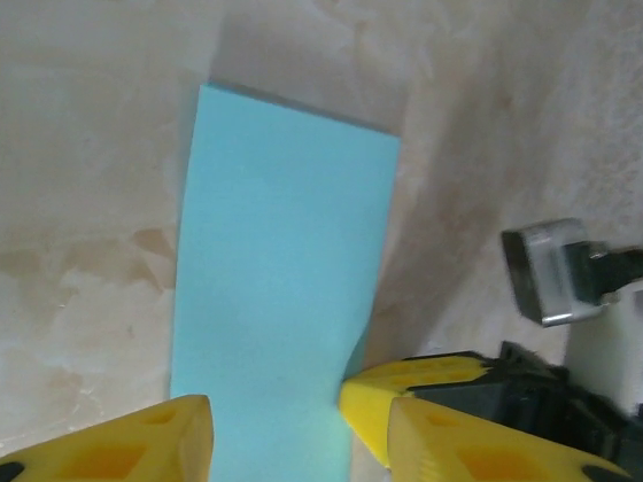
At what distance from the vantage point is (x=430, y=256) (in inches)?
9.62

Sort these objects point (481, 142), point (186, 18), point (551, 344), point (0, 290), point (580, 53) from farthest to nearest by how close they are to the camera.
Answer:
point (551, 344) > point (580, 53) > point (481, 142) > point (186, 18) > point (0, 290)

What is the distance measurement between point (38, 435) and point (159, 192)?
0.08 m

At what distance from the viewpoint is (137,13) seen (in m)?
0.13

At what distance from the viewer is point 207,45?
0.466 ft

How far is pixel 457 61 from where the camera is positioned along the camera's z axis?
0.24 meters

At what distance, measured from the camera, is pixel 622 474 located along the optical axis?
6.4 centimetres

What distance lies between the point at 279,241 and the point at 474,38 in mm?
164

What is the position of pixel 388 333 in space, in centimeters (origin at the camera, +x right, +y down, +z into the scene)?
(3.3, 4.6, 22.8)

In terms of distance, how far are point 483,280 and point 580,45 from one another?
0.656ft

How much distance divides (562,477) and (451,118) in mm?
207

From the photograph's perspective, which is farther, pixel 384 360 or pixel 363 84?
pixel 384 360

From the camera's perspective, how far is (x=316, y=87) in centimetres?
17.5

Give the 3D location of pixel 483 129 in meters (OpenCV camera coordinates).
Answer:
(0.093, -0.064, 0.266)

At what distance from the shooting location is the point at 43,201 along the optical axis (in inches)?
4.53

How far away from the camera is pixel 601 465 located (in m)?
0.07

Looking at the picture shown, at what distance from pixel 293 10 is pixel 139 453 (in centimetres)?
15.1

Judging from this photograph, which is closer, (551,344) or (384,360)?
(384,360)

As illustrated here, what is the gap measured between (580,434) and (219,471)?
0.434ft

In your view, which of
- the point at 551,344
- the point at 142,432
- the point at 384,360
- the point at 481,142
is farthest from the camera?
the point at 551,344

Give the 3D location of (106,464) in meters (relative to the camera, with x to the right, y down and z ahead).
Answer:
(-0.035, 0.036, 0.070)

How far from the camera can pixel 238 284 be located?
0.16 meters
